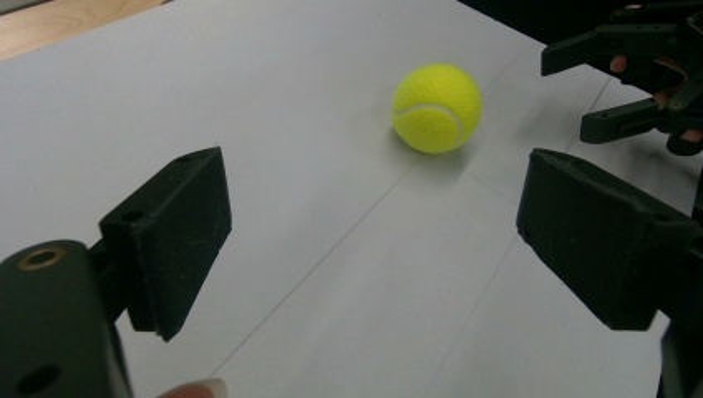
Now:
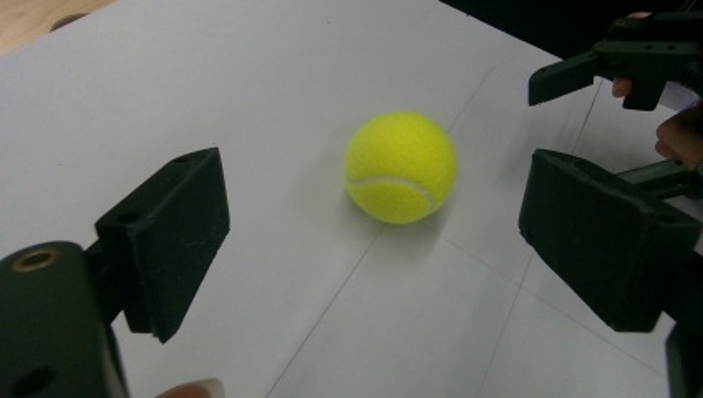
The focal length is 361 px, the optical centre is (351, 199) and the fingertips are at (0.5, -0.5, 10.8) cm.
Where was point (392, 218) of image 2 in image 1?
[427, 145]
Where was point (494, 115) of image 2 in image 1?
[513, 93]
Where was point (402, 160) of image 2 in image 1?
[440, 91]
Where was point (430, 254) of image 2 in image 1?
[454, 186]
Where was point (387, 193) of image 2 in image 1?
[426, 116]
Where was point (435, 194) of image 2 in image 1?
[464, 122]
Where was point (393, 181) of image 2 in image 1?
[432, 107]
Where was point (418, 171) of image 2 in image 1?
[452, 100]
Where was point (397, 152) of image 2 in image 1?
[437, 85]
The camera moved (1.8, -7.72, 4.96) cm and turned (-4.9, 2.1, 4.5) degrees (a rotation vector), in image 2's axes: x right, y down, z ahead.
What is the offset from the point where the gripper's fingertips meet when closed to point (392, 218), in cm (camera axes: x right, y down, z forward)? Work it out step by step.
Match in image 1: (427, 145)
Lens distortion: small
Corrected for the turn = (427, 145) rotated by (4.9, -2.1, -4.5) degrees = (409, 108)
Parallax in y = 108 - 218 = -110 px
Pixels from centre = 108 - 199 = -91 px
Depth = (focal length × move down - pixels from centre × move ahead) / parallax = (361 × (-7.72) - (-91) × 4.96) / (-110) = (-2786.92 - (-451.36)) / (-110) = -2335.56 / (-110) = 21.2 cm
Right of the camera = (x - centre x) × depth / focal length = (392 - 351) × 21.2 / 361 = 2.4 cm
Down from the camera = (y - centre y) × depth / focal length = (218 - 199) × 21.2 / 361 = 1.1 cm
Offset = (right, down, depth) - fingertips = (2.4, 1.1, 21.2) - (0.5, -0.5, 10.8) = (1.9, 1.6, 10.4) cm
Between the fingers? no
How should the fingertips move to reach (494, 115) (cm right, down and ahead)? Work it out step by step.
Match in image 1: (513, 93)
Lens distortion: small
Corrected for the turn = (513, 93) rotated by (4.9, -2.1, -4.5) degrees = (492, 48)
Parallax in y = 48 - 115 = -67 px
Pixels from centre = 48 - 199 = -151 px
Depth = (focal length × move down - pixels from centre × move ahead) / parallax = (361 × (-7.72) - (-151) × 4.96) / (-67) = (-2786.92 - (-748.96)) / (-67) = -2037.96 / (-67) = 30.4 cm
Right of the camera = (x - centre x) × depth / focal length = (494 - 351) × 30.4 / 361 = 12.0 cm
Down from the camera = (y - centre y) × depth / focal length = (115 - 199) × 30.4 / 361 = -7.1 cm
Offset = (right, down, depth) - fingertips = (12.0, -7.1, 30.4) - (0.5, -0.5, 10.8) = (11.5, -6.6, 19.6) cm
Between the fingers? no
